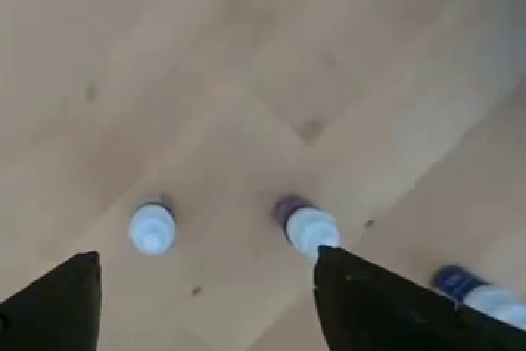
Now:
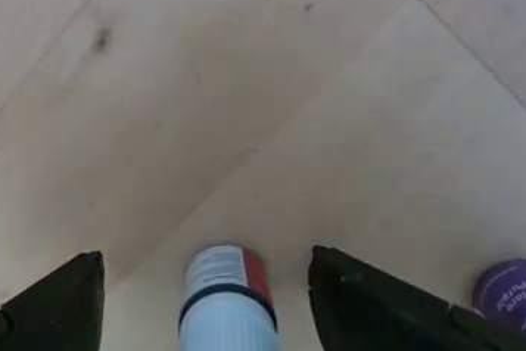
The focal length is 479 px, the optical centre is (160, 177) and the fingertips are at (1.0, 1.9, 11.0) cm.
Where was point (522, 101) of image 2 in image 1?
[284, 119]
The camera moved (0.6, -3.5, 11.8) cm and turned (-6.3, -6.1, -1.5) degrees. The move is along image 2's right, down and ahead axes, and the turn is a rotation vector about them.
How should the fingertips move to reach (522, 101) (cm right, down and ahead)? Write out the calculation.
In image 1: (284, 119)
Lens distortion: small
With the camera's turn undone = (284, 119) rotated by (6.3, 6.1, 1.5) degrees = (346, 66)
Shift in x = 346 - 522 = -176 px
Pixels from centre = 346 - 160 = 186 px
Depth = (focal length * move right - pixels from centre * move ahead) / shift = (479 * 0.6 - 186 * 11.8) / (-176) = (287.4 - 2194.8) / (-176) = -1907.4 / (-176) = 10.8 cm
Right of the camera ~ 8.3 cm
Down from the camera ~ -1.8 cm
Offset = (right, down, depth) - fingertips = (8.3, -1.8, 10.8) - (1.0, 1.9, 11.0) = (7.3, -3.7, -0.2) cm
Is that point where the fingertips would close? no
